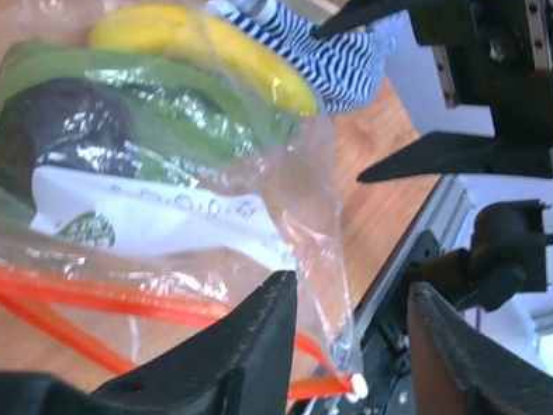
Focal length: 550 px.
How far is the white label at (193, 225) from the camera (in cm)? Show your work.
Physical span ≈ 11.2 cm
Edge pixels: (36, 203), (282, 238)
Span in the image = √((282 − 36)² + (238 − 203)²) = 248 px
Depth = focal length × physical span / span in the image = 550 × 11.2 / 248 = 24.8 cm
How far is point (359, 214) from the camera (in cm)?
55.3
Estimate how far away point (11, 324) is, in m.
0.250
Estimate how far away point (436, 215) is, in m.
0.723
